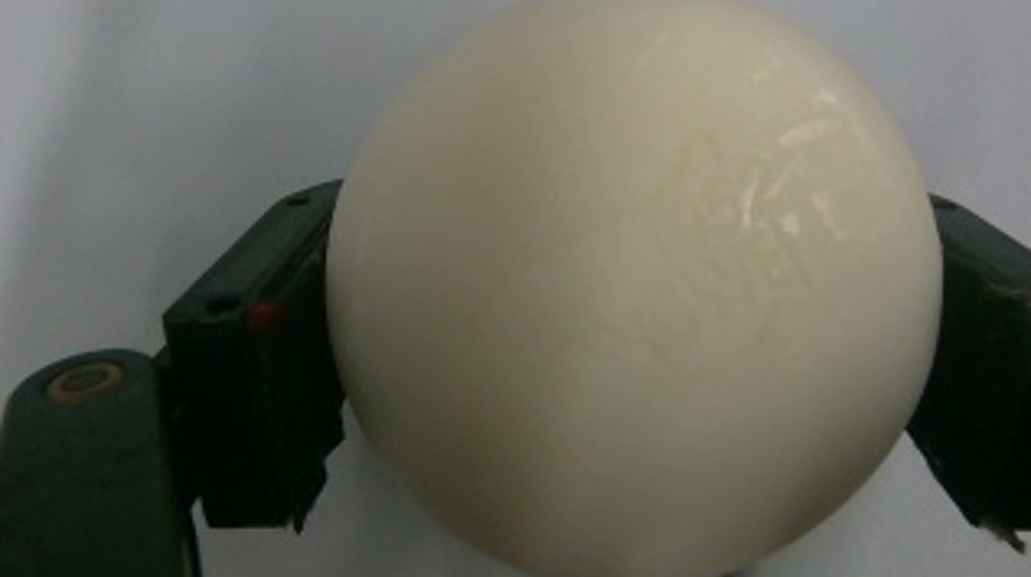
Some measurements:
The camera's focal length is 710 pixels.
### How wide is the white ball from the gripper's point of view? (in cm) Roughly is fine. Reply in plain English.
6 centimetres wide.

